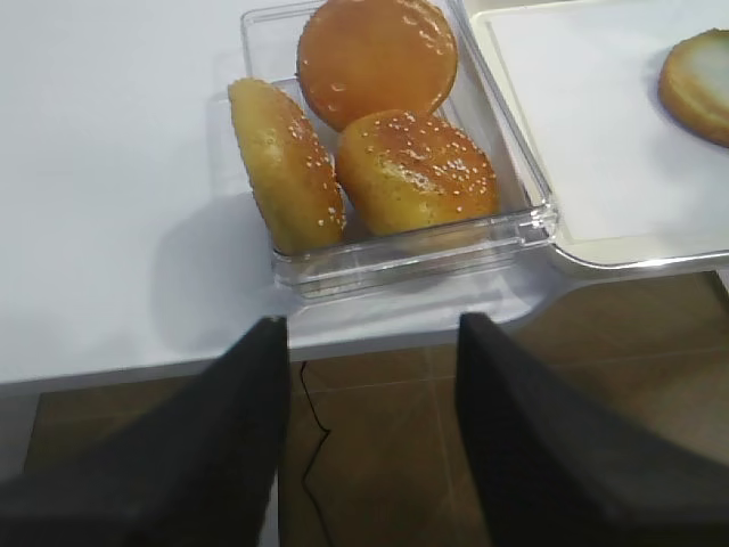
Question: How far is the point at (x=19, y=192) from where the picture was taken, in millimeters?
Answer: 344 mm

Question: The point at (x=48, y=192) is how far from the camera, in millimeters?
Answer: 343 mm

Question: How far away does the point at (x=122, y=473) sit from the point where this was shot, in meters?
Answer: 0.061 m

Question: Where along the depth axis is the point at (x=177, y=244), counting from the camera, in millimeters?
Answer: 314 mm

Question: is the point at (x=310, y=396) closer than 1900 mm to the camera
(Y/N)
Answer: Y

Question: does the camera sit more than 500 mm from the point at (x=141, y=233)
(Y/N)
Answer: N

